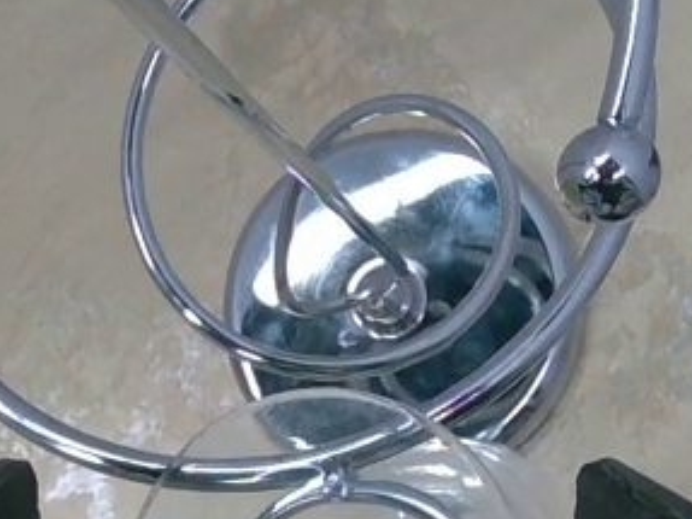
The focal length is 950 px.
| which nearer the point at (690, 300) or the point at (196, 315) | point at (196, 315) |
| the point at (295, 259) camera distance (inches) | 15.3 |
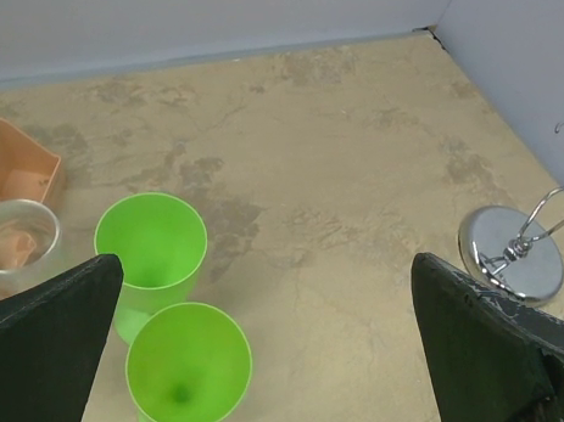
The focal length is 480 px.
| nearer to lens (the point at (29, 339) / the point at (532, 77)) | point at (29, 339) |
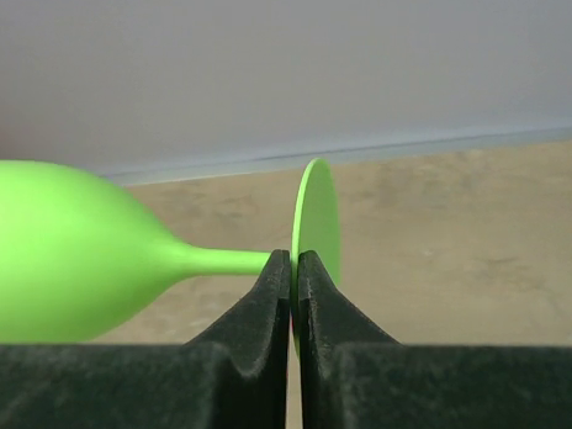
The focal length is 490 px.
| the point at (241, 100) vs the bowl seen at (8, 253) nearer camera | bowl seen at (8, 253) |
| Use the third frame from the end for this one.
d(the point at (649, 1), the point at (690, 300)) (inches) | 10.2 |
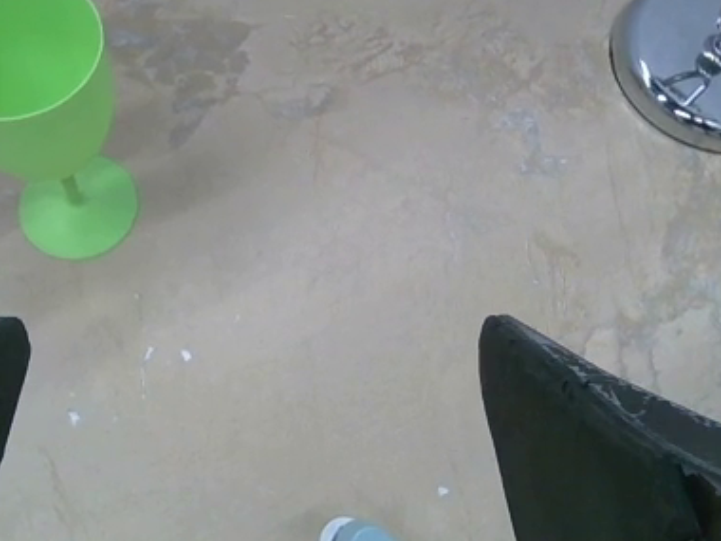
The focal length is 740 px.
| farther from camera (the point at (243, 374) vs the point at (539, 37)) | point at (539, 37) |
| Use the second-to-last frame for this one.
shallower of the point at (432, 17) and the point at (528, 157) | point at (432, 17) |
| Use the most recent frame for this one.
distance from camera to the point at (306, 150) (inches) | 19.4 |
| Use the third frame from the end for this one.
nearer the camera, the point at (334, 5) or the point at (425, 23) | point at (334, 5) |
